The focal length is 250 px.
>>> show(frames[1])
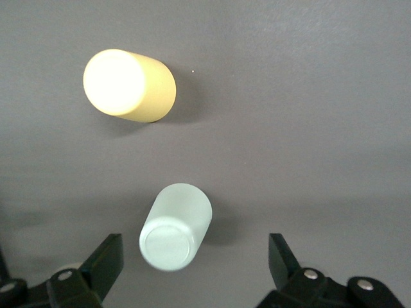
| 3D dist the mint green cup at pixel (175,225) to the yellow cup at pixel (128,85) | 12.8 cm |
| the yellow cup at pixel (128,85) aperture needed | 5.8 cm |
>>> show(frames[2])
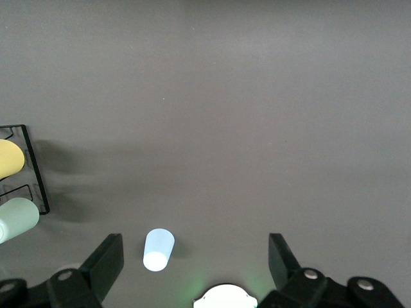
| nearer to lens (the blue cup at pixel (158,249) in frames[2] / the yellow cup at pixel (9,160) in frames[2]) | the yellow cup |
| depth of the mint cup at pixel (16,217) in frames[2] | 49.1 cm |
